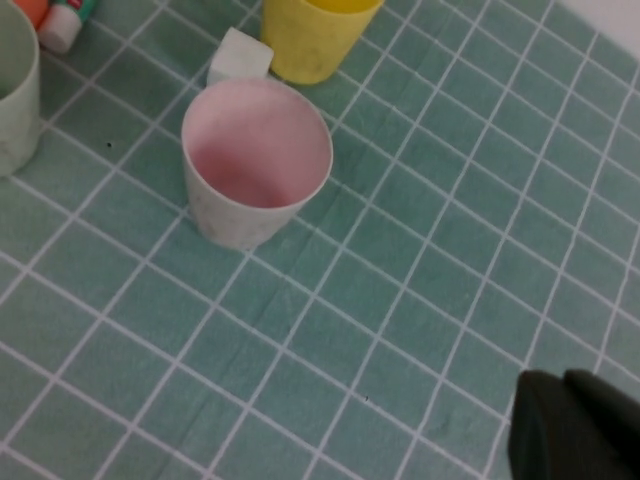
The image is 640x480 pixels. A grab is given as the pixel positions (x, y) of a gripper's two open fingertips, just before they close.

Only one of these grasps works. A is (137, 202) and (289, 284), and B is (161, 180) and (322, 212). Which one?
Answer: B

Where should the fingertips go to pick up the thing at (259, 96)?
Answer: [[173, 130], [322, 198]]

